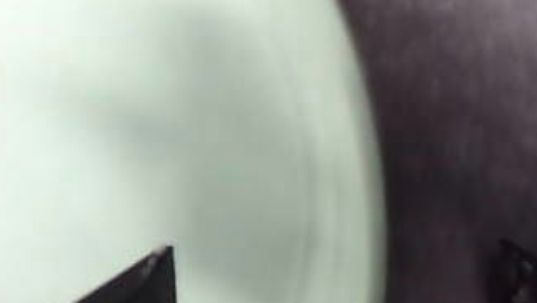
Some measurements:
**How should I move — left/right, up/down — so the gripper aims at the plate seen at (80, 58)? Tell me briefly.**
You'd go 59 mm to the left and 23 mm up.

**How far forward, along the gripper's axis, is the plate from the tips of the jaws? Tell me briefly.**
The plate: 53 mm.

